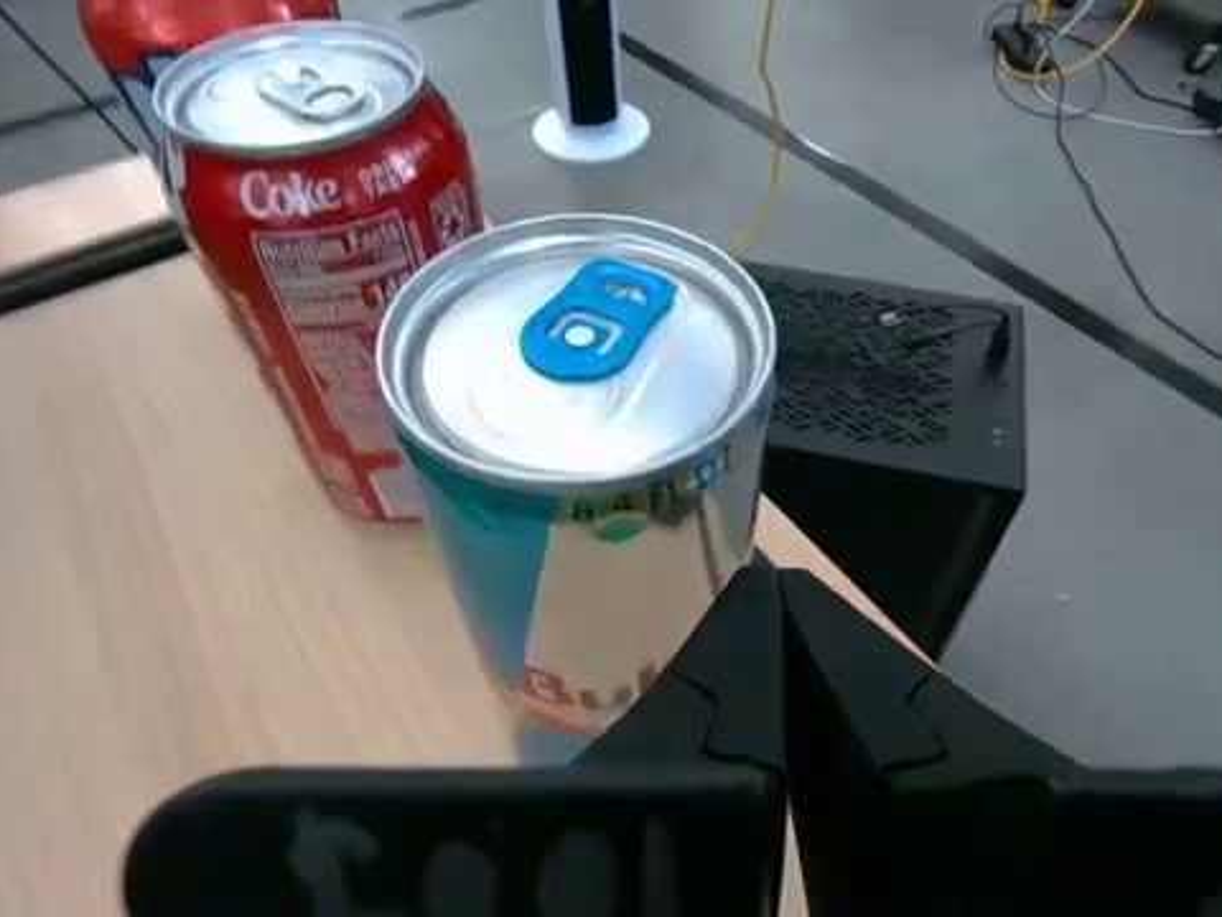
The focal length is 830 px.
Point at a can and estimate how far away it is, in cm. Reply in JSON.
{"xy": [316, 164], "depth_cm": 16.3}
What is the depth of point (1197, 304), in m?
1.728
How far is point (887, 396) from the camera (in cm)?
73.7
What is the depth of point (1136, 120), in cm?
220.8
